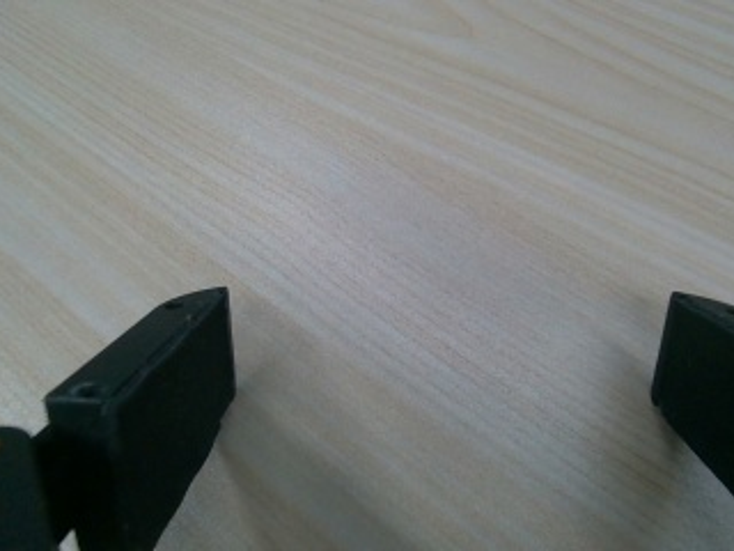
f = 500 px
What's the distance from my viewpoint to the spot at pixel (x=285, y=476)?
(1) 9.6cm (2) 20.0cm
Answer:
(1) 9.6cm
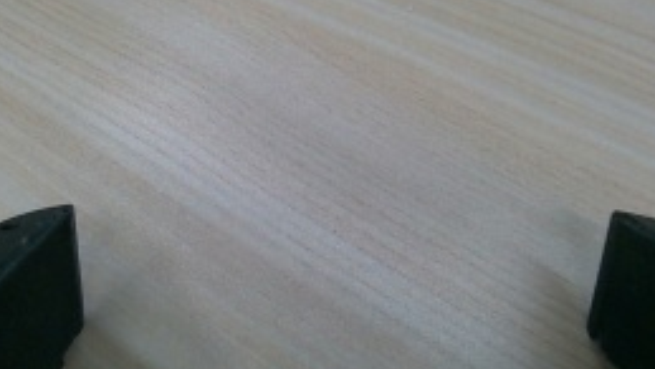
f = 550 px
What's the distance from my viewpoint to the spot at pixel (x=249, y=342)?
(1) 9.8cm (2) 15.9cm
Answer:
(1) 9.8cm
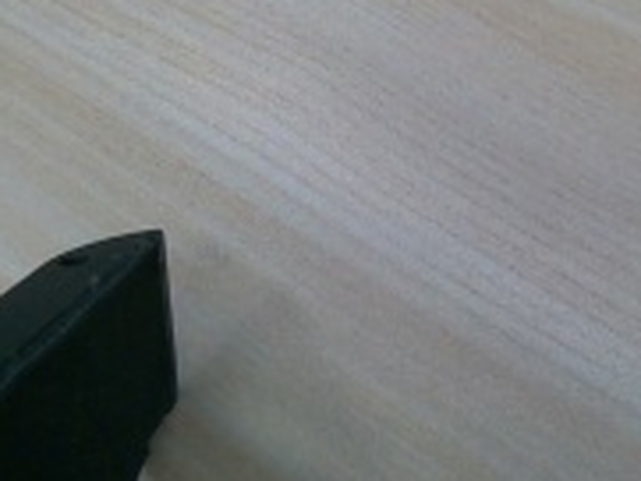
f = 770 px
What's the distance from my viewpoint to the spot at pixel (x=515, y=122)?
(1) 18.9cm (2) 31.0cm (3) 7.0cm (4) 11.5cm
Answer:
(4) 11.5cm
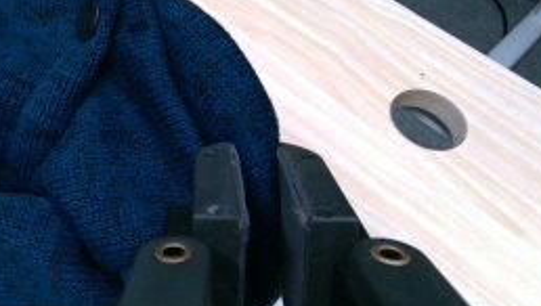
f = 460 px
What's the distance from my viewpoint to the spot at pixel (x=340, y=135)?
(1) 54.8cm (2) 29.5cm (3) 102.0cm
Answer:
(2) 29.5cm
